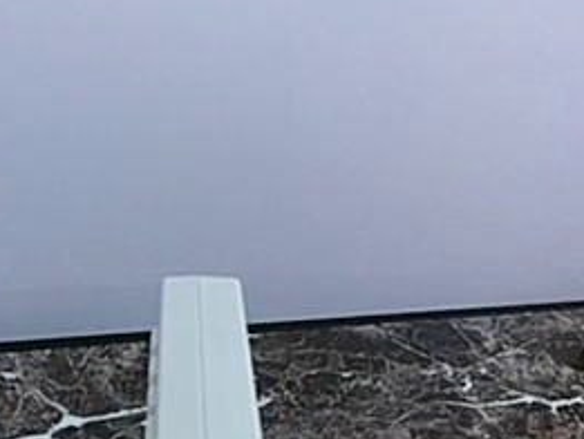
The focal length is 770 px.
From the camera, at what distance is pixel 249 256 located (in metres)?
0.699

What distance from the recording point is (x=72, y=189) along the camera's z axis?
1.908ft

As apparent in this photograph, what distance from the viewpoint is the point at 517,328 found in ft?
2.782

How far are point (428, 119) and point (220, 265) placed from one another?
0.236 meters

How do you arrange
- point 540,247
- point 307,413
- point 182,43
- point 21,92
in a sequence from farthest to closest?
point 540,247
point 307,413
point 182,43
point 21,92

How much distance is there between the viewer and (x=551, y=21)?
71.7 centimetres

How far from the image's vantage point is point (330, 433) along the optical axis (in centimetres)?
60.6

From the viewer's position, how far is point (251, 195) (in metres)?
0.666

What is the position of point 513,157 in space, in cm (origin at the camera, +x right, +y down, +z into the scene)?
(23.3, -6.9, 79.1)

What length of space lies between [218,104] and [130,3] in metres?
0.113

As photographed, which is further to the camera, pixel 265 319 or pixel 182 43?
pixel 265 319

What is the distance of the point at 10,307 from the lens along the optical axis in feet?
1.993

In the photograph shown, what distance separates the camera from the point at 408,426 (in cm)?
64.1

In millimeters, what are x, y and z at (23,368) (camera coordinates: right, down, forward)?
(-213, 115, 574)

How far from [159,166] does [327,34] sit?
0.173 metres

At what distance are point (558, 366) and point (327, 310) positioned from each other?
0.264 m

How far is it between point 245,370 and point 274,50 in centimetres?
48.2

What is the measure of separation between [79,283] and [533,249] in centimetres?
53.7

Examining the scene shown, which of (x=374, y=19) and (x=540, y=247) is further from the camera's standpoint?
(x=540, y=247)

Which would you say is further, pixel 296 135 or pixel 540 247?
pixel 540 247

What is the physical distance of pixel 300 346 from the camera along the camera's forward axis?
27.66 inches

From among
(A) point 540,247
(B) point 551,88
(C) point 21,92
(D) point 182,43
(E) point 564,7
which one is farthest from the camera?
(A) point 540,247

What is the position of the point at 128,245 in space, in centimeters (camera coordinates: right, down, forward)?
(-13.6, 2.1, 63.2)
